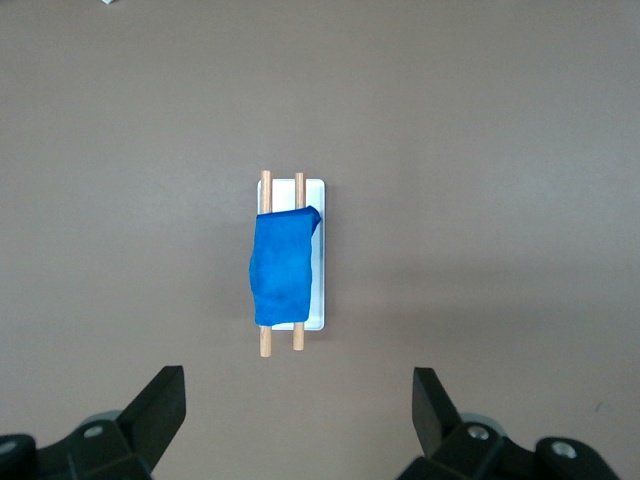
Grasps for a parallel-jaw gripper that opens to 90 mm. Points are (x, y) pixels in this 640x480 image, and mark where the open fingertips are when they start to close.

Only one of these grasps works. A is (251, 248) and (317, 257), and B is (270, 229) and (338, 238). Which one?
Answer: A

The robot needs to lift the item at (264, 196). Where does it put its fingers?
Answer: [[248, 259], [315, 252]]

